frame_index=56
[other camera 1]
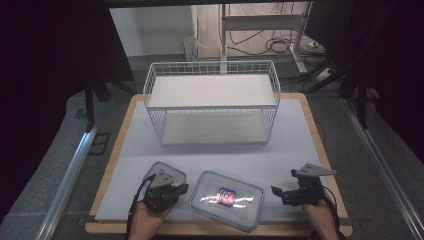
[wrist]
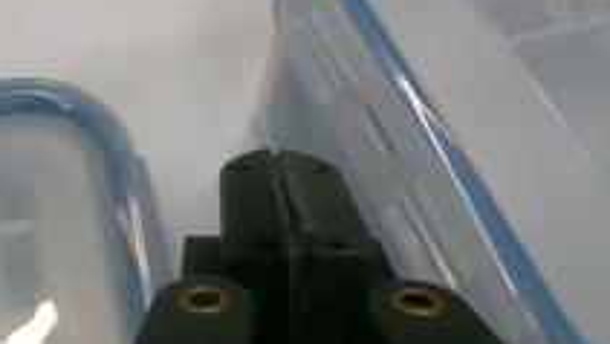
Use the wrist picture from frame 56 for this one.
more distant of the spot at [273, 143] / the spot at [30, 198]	The spot at [273, 143]
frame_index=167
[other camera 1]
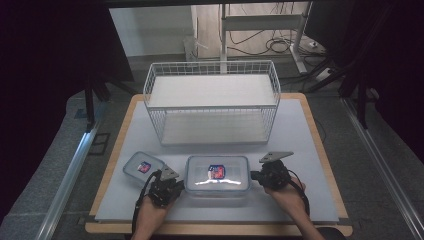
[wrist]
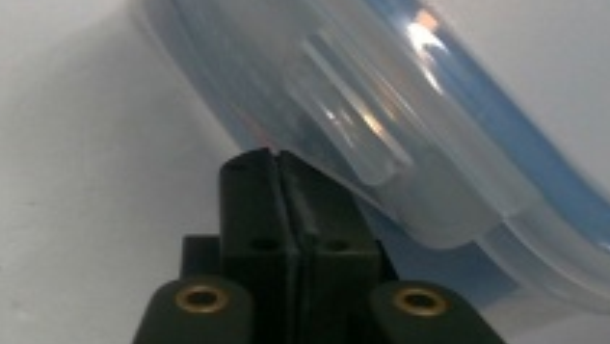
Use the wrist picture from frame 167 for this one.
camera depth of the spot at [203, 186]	0.132 m
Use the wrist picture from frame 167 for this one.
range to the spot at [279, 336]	0.082 m
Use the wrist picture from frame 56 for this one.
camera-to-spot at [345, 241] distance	0.089 m
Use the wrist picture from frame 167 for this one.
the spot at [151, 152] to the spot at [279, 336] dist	0.064 m
